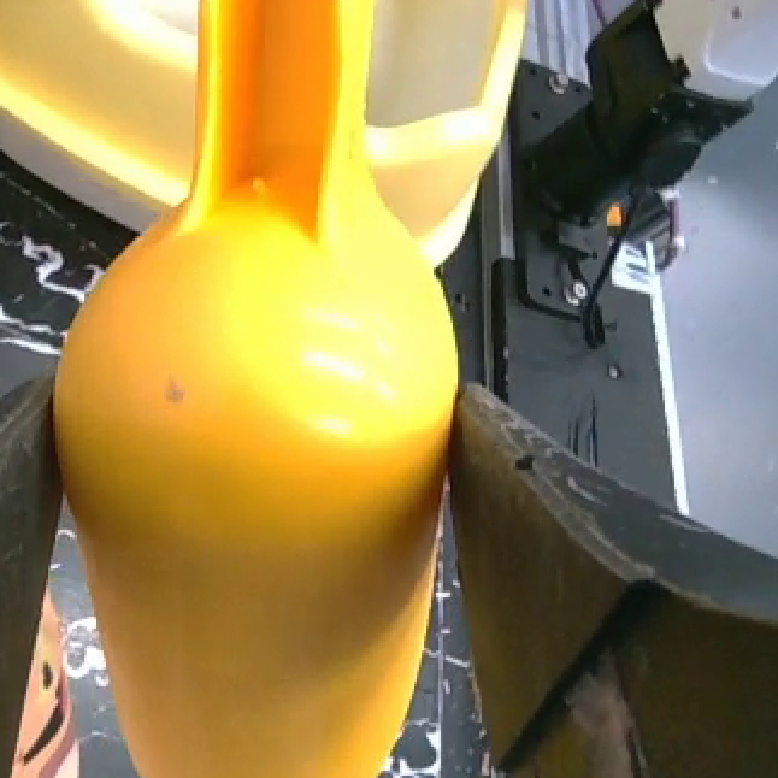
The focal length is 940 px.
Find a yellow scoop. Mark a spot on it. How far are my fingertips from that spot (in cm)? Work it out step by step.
Where the fingertips would meet: at (251, 405), depth ~ 14.9 cm
Yellow scoop: at (256, 376), depth ~ 11.5 cm
Forward = object depth - fingertip depth = 11.5 - 14.9 = -3.4 cm
Right of the fingertips ~ 0.1 cm
Down from the fingertips ~ -0.8 cm
Distance = sqrt(forward**2 + right**2 + down**2) = sqrt((-3.4)**2 + 0.1**2 + (-0.8)**2) = 3.5 cm
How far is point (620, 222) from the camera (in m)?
0.64
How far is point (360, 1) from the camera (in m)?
0.12
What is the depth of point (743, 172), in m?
0.74
